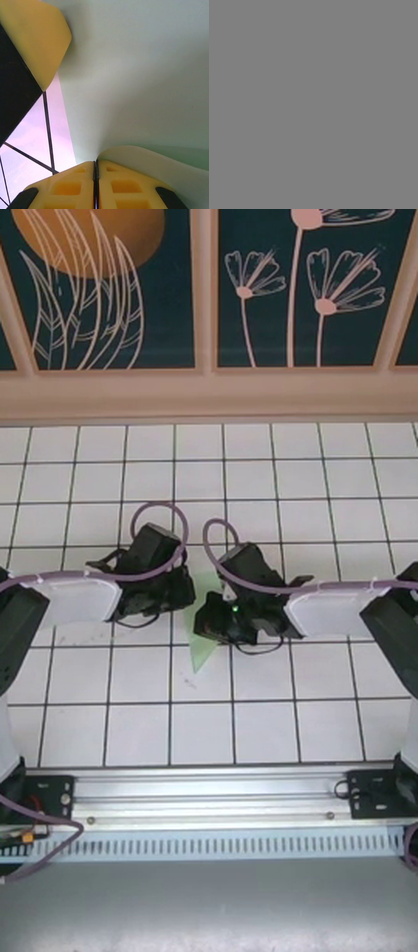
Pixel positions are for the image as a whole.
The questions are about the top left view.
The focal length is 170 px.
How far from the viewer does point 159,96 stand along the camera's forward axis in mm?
69

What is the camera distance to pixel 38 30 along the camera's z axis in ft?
0.198

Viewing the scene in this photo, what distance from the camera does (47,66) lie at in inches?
2.46

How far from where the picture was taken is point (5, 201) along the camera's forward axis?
0.713 ft

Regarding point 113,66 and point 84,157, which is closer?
point 113,66

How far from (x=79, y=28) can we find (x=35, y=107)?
0.067m

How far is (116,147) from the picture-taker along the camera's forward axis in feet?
0.280

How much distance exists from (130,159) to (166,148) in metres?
0.018

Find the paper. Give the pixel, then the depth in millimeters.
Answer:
(149, 65), 68 millimeters

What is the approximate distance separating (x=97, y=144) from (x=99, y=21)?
6.1 cm

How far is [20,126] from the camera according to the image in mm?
141

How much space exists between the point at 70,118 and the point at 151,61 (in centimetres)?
5.8

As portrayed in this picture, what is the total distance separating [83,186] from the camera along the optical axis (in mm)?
64

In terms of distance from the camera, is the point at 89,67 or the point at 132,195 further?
the point at 89,67

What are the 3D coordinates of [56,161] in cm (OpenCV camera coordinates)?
(-3.5, 4.2, 12.2)

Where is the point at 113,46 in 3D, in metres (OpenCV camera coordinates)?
(0.004, -0.025, 0.075)

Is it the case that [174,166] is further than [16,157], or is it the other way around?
[16,157]

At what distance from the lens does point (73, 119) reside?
0.101 metres
